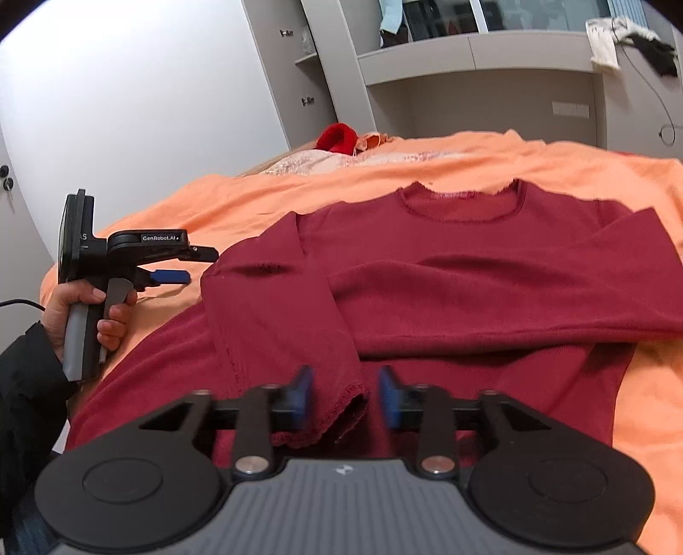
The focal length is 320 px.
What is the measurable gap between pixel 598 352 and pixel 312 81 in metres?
2.44

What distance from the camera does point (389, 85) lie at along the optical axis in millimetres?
1763

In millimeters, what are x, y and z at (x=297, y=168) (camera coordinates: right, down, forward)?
(-160, -418, 951)

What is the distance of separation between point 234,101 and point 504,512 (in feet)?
6.93

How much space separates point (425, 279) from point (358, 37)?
2014 mm

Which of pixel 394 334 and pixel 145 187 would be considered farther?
pixel 145 187

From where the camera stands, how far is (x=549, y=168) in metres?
0.39

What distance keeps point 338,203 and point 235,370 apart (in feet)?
0.97

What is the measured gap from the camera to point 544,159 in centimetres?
42.0

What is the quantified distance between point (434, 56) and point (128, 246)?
5.718 ft

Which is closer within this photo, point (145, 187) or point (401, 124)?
point (145, 187)

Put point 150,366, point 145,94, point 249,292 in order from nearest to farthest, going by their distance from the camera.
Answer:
point 150,366
point 249,292
point 145,94

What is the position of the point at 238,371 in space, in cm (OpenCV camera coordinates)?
(-7.5, 5.0, 20.5)

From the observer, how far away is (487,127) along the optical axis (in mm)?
1792

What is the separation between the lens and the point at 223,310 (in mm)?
264

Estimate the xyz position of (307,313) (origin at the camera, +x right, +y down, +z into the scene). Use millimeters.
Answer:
(-29, 11, 230)

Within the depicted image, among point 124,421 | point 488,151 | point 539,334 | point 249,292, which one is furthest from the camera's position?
point 488,151

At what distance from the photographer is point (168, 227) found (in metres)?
0.62

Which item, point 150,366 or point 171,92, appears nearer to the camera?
point 150,366

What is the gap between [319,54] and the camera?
1597mm

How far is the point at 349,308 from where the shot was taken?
0.25 metres

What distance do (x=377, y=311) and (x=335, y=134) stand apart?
4.015ft

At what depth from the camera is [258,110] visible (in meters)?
1.72
